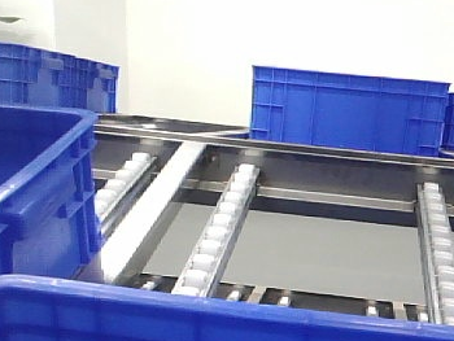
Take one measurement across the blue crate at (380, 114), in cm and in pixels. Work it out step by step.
True size ~ 37.6 cm
Edge pixels: (253, 103), (444, 120)
Size in the image = sqrt((444 - 253)**2 + (120 - 103)**2) = 192 px
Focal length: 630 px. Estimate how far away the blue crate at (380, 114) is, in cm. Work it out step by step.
Depth = focal length * true size / size in the image = 630 * 37.6 / 192 = 123.4 cm
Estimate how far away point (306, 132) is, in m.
1.267
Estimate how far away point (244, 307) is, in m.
0.388
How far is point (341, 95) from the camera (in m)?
1.244
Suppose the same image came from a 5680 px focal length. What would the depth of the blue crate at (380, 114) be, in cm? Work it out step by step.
Depth = focal length * true size / size in the image = 5680 * 37.6 / 192 = 1112.3 cm
